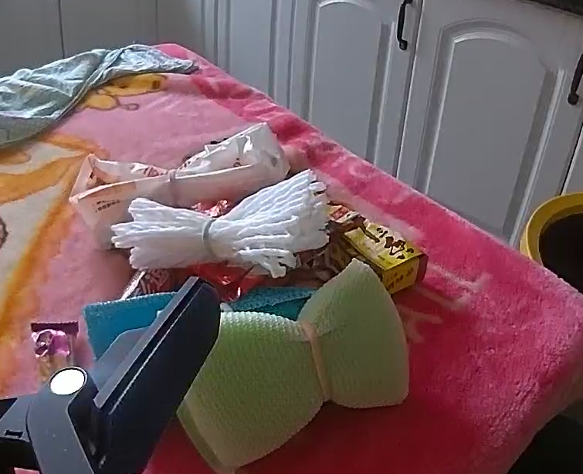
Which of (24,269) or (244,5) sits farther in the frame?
(244,5)

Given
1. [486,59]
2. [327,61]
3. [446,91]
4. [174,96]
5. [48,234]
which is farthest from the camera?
[327,61]

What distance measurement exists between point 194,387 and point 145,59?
0.656 metres

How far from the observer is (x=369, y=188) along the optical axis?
1.483 feet

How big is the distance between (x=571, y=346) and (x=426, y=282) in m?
0.120

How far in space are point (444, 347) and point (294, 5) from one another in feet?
3.628

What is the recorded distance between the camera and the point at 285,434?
23.0 centimetres

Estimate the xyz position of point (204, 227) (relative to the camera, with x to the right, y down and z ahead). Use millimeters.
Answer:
(-53, -5, 285)

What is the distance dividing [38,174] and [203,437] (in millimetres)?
357

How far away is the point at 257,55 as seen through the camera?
1.371m

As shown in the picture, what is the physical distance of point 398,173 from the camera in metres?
1.137

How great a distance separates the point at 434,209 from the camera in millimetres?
421

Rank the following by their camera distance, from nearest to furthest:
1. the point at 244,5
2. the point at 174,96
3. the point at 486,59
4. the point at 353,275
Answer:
the point at 353,275, the point at 174,96, the point at 486,59, the point at 244,5

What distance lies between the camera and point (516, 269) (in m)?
0.352

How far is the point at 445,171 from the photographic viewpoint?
102.9 centimetres

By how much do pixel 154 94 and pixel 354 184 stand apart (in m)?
0.335

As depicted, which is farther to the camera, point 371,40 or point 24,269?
point 371,40

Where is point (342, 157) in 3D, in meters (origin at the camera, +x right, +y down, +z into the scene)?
(0.053, -0.084, 0.496)

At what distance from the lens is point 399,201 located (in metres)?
0.433

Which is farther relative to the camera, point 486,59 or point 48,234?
point 486,59

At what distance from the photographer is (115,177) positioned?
0.368m

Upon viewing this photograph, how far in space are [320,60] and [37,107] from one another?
0.805 meters

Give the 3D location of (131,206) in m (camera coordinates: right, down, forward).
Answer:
(-0.108, -0.017, 0.307)
